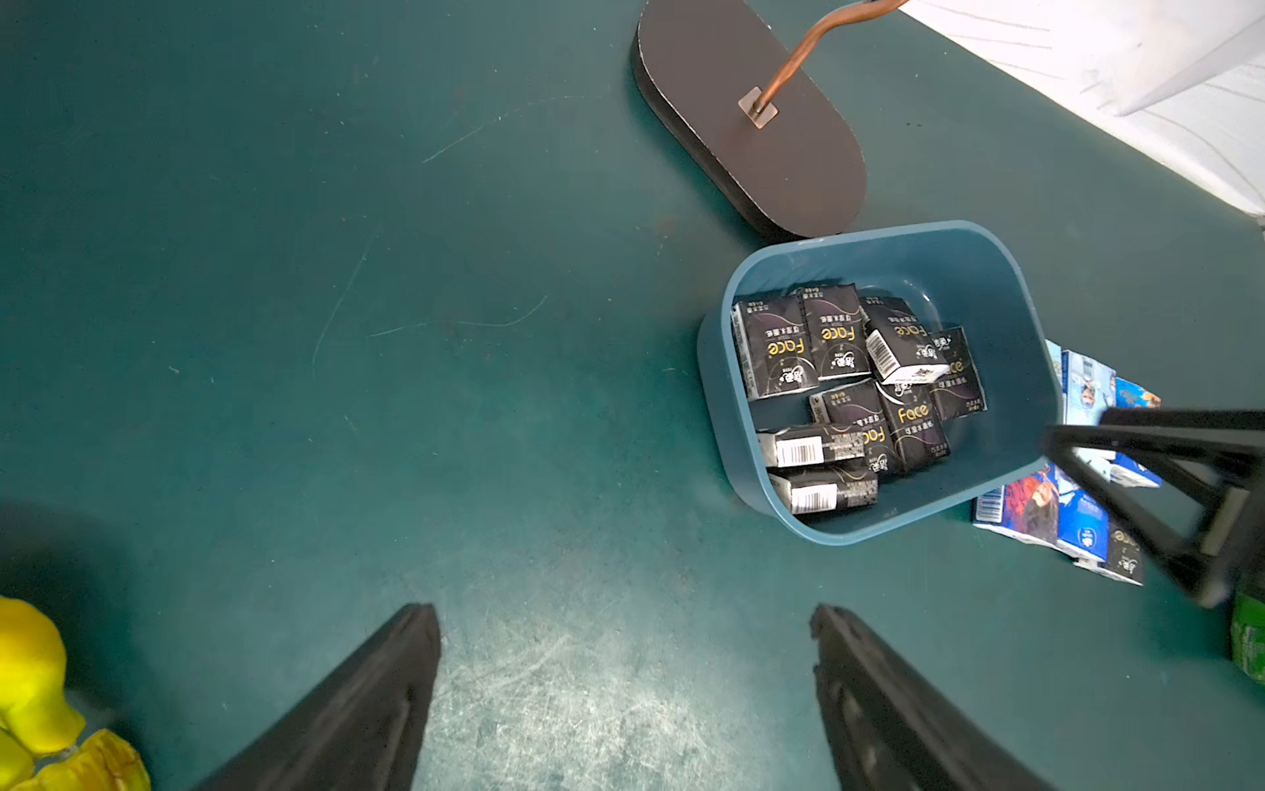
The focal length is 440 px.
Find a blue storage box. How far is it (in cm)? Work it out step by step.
Position in the image: (942, 265)
Edge pixels: (712, 425), (1040, 325)
Span in the image = √((1040 - 712)² + (425 - 325)²) = 343 px
Actual span ≈ 23.6 cm
Distance = focal length × actual span / span in the image = 440 × 23.6 / 343 = 30.3 cm
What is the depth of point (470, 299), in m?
0.271
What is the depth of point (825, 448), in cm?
26.0
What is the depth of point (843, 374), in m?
0.307
